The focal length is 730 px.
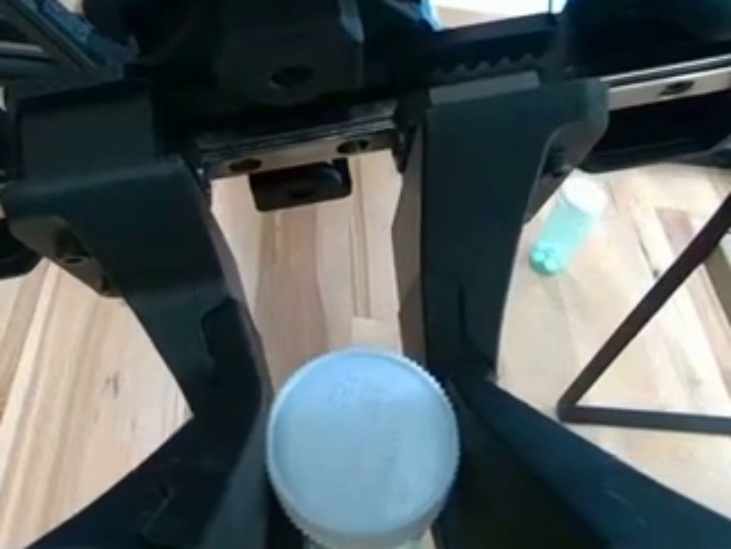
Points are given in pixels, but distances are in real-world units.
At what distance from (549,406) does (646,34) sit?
1.029 feet

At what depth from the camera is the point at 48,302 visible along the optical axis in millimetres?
385

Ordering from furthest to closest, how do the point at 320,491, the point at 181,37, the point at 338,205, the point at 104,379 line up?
the point at 338,205
the point at 104,379
the point at 181,37
the point at 320,491

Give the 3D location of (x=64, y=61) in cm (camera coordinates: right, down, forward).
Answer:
(-20.9, -14.8, 48.6)

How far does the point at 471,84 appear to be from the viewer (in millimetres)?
124

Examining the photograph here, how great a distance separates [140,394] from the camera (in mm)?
362

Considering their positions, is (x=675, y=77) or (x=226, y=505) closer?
(x=226, y=505)

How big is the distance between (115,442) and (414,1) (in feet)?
0.940

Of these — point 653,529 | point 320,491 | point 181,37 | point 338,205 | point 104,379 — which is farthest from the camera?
point 338,205

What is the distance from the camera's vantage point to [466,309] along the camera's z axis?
127 millimetres

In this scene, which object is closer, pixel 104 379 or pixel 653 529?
pixel 653 529

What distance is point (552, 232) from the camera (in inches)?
18.17

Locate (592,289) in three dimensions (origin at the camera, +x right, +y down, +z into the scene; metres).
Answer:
(0.142, 0.009, 0.475)

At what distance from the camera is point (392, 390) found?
95 millimetres

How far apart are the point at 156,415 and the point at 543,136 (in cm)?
28.5

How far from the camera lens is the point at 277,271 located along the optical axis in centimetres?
43.3

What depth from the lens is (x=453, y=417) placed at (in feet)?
0.310

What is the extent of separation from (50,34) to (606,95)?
1.437 feet

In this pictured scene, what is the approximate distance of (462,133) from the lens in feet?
0.402

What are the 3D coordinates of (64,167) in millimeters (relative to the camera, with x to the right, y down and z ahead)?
(-47, -17, 108)

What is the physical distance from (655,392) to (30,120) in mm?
400

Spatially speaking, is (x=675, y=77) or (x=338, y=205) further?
(x=338, y=205)

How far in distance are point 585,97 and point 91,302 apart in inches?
12.98
